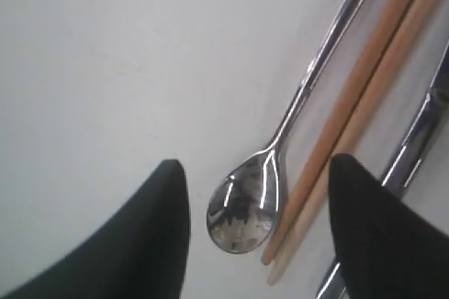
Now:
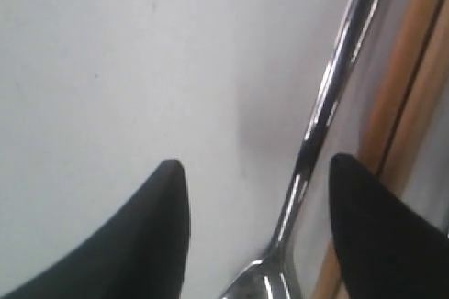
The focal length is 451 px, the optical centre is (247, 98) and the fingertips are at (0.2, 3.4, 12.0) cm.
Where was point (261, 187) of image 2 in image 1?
[271, 97]
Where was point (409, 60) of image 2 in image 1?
[398, 12]
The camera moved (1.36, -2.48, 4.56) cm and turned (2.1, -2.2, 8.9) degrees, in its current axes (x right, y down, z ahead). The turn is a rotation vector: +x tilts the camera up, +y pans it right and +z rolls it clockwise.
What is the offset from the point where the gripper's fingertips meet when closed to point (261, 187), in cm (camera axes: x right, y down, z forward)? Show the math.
Same point in image 1: (271, 97)
Lens distortion: small
Without the rotation = (271, 97) rotated by (-2.1, 2.2, -8.9) degrees = (289, 108)
Shift in y = 108 − 187 = -79 px
Pixels from centre = 108 − 98 = 10 px
Depth = (focal length × move down − pixels from centre × move ahead) ÷ shift = (451 × (-2.48) − 10 × 4.56) ÷ (-79) = (-1118.48 − 45.6) ÷ (-79) = -1164.08 ÷ (-79) = 14.7 cm
Right of the camera = (x − centre x) × depth ÷ focal length = (261 − 247) × 14.7 ÷ 451 = 0.5 cm
Down from the camera = (y − centre y) × depth ÷ focal length = (187 − 98) × 14.7 ÷ 451 = 2.9 cm
Offset = (right, down, depth) − fingertips = (0.5, 2.9, 14.7) − (0.2, 3.4, 12.0) = (0.3, -0.5, 2.7) cm
If I closed now, would that point be between the fingertips? no
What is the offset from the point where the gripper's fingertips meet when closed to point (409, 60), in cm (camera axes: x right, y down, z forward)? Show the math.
Same point in image 1: (398, 12)
Lens distortion: small
Without the rotation = (398, 12) rotated by (-2.1, 2.2, -8.9) degrees = (402, 4)
Shift in y = 4 − 60 = -56 px
Pixels from centre = 4 − 98 = -94 px
Depth = (focal length × move down − pixels from centre × move ahead) ÷ shift = (451 × (-2.48) − (-94) × 4.56) ÷ (-56) = (-1118.48 − (-428.64)) ÷ (-56) = -689.84 ÷ (-56) = 12.3 cm
Right of the camera = (x − centre x) × depth ÷ focal length = (409 − 247) × 12.3 ÷ 451 = 4.4 cm
Down from the camera = (y − centre y) × depth ÷ focal length = (60 − 98) × 12.3 ÷ 451 = -1.0 cm
Offset = (right, down, depth) − fingertips = (4.4, -1.0, 12.3) − (0.2, 3.4, 12.0) = (4.2, -4.4, 0.3) cm
If I closed now, would that point be between the fingertips? no
